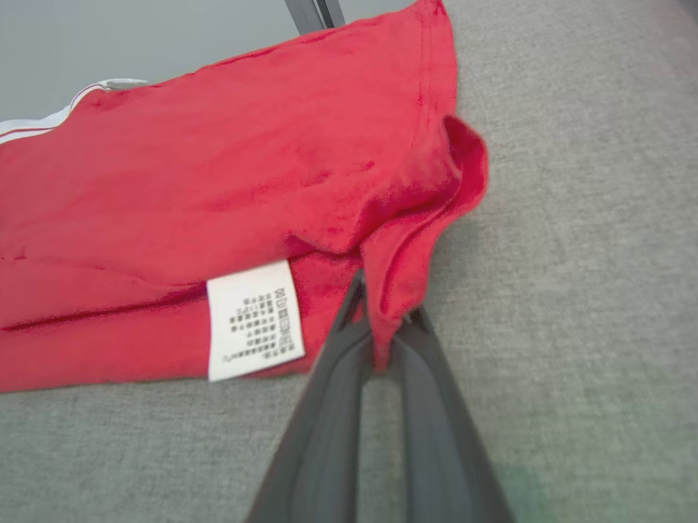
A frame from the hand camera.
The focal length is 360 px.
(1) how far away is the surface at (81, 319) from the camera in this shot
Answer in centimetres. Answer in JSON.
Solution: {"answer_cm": 14.1}
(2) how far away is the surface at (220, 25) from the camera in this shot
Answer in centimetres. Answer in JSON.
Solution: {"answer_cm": 52.4}
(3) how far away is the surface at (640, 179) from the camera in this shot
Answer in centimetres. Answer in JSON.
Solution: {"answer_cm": 10.0}
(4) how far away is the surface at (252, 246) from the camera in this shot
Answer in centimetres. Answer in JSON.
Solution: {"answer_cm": 12.0}
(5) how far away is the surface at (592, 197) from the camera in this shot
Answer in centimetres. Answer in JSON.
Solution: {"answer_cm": 10.3}
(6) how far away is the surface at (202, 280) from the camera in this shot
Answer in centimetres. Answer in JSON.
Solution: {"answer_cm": 12.2}
